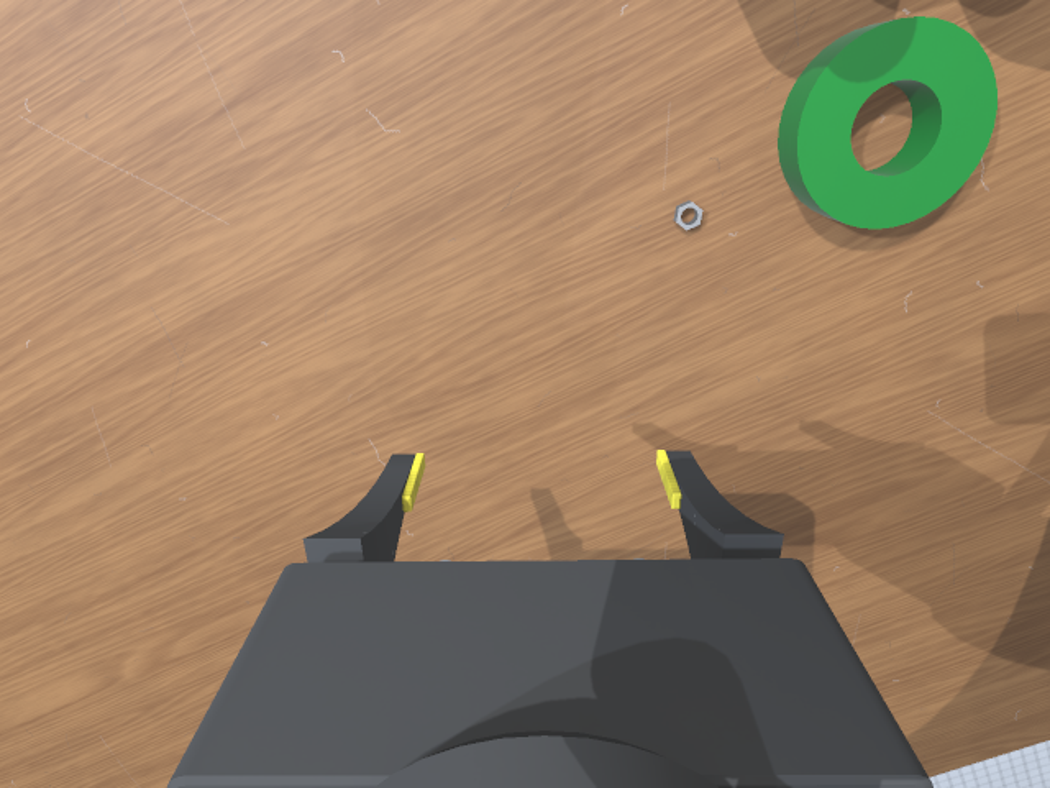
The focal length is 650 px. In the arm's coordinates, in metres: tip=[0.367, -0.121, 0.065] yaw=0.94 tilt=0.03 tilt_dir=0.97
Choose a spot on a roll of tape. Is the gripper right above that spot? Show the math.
Roll of tape: pixel (934, 140)
Going straight down, the gripper lands at: (531, 323)
Gap right in the image ≈ 0.146 m
Gap up in the image ≈ 0.071 m
Image right, in the arm's axes = (cos(yaw), sin(yaw)) = (cos(0.94), sin(0.94)) = (0.590, 0.808)
Image up, in the arm's axes = (-sin(yaw), cos(yaw)) = (-0.808, 0.590)
Move = gap right × image right + gap up × image up = 0.146 × (0.590, 0.808) + 0.071 × (-0.808, 0.590) = (0.029, 0.160) m
Target = tip + move = (0.367, -0.121) + (0.029, 0.160) = (0.396, 0.039) m
Distance to move = √(0.029² + 0.160²) = 0.163 m
Lined up (within 0.02 m)? 0.163 ≥ 0.02, so no
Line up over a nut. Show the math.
Nut: pixel (696, 215)
Going straight down, the gripper lands at: (531, 323)
Gap right in the image ≈ 0.067 m
Gap up in the image ≈ 0.044 m
Image right, in the arm's axes = (cos(yaw), sin(yaw)) = (cos(0.94), sin(0.94)) = (0.590, 0.808)
Image up, in the arm's axes = (-sin(yaw), cos(yaw)) = (-0.808, 0.590)
Move = gap right × image right + gap up × image up = 0.067 × (0.590, 0.808) + 0.044 × (-0.808, 0.590) = (0.004, 0.080) m
Target = tip + move = (0.367, -0.121) + (0.004, 0.080) = (0.371, -0.041) m
Distance to move = √(0.004² + 0.080²) = 0.080 m
Lined up to begin with (within 0.02 m)? 0.080 ≥ 0.02, so no
